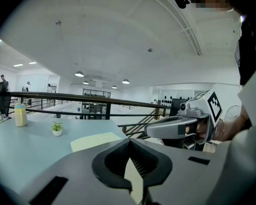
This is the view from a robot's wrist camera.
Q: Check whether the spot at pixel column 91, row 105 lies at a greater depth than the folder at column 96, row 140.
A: Yes.
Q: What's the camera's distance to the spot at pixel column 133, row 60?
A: Approximately 3412 mm.
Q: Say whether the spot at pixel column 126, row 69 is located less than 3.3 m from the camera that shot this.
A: No.
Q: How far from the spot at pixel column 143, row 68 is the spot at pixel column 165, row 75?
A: Approximately 1557 mm.
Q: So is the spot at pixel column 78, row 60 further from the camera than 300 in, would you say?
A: No.
